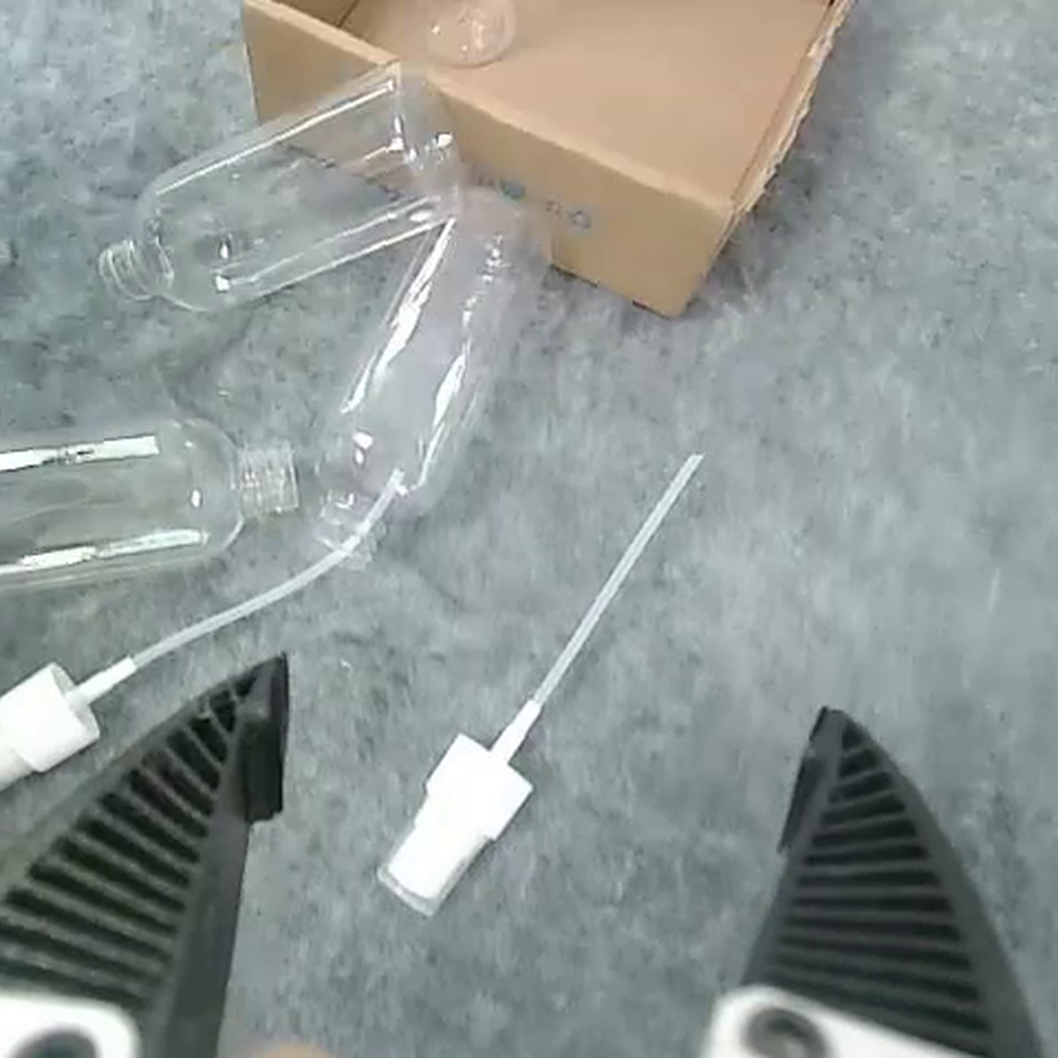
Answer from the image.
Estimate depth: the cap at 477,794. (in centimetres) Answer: 25.7 cm
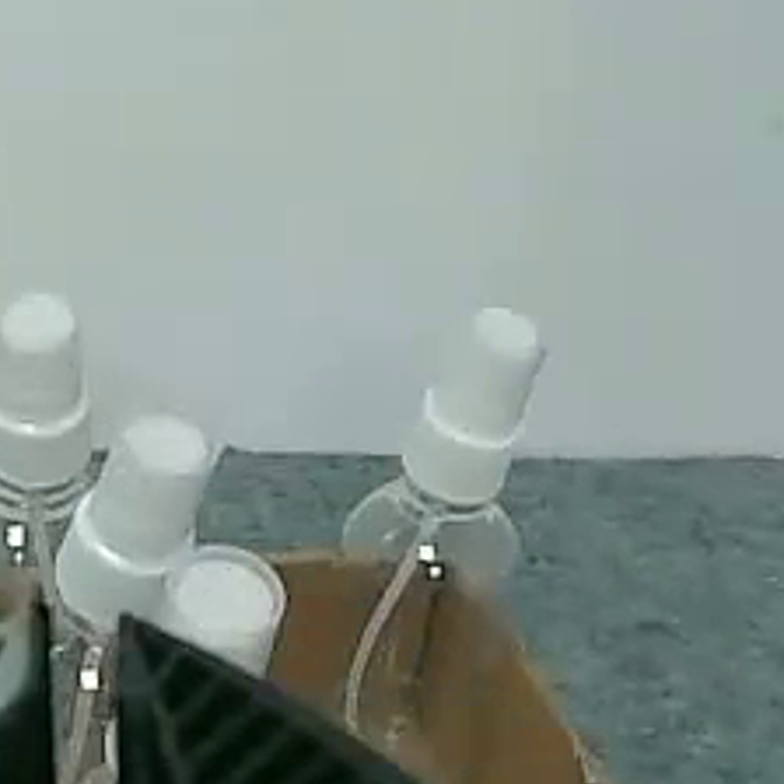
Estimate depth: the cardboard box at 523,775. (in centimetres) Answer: 40.2 cm
